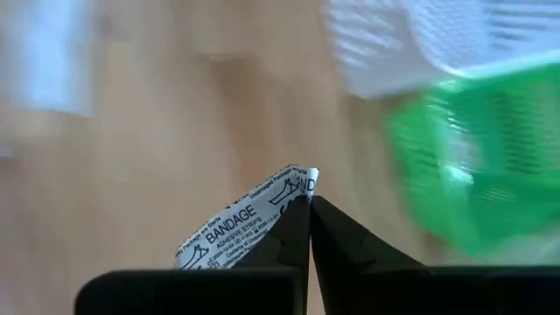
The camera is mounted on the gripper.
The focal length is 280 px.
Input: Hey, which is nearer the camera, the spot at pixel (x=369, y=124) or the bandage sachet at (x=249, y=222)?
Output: That would be the bandage sachet at (x=249, y=222).
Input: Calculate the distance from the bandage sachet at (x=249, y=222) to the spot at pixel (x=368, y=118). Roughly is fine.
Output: approx 150 millimetres
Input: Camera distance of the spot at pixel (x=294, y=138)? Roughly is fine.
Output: Approximately 199 millimetres.
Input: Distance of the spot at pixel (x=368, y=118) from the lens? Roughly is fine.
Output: About 221 millimetres.
